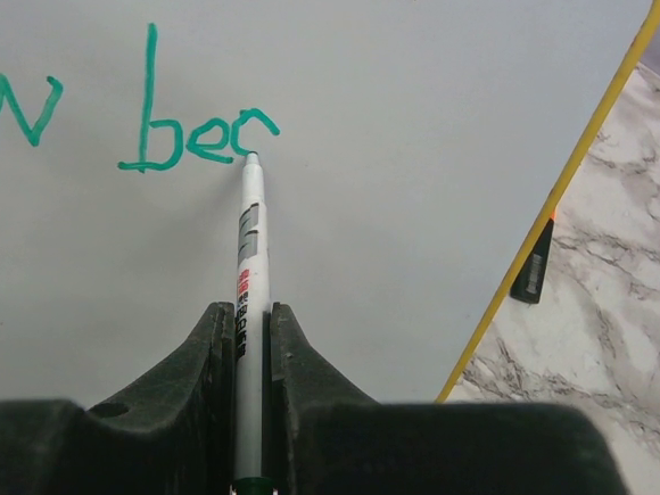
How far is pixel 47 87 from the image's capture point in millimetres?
158

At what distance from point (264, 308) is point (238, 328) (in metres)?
0.010

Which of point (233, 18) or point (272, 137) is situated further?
point (272, 137)

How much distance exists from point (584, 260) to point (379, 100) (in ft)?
1.127

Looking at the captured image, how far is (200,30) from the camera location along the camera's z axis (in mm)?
159

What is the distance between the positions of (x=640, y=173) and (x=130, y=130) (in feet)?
1.627

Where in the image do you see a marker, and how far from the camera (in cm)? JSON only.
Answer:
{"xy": [252, 231], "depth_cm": 16.1}

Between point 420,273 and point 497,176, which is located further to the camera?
point 420,273

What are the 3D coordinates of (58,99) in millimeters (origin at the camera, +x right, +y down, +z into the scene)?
(-94, -51, 161)

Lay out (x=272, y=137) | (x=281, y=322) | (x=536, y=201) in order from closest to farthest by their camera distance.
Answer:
(x=281, y=322), (x=272, y=137), (x=536, y=201)

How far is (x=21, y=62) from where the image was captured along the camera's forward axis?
0.151 metres

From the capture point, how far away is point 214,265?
218 mm

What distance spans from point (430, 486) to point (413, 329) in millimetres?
247

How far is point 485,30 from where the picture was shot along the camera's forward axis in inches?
7.05

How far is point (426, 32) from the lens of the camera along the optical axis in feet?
0.574

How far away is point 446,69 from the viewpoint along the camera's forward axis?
7.28 inches

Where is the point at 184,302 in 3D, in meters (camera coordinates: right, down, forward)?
(-0.069, 0.026, 0.228)

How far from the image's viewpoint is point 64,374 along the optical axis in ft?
0.794
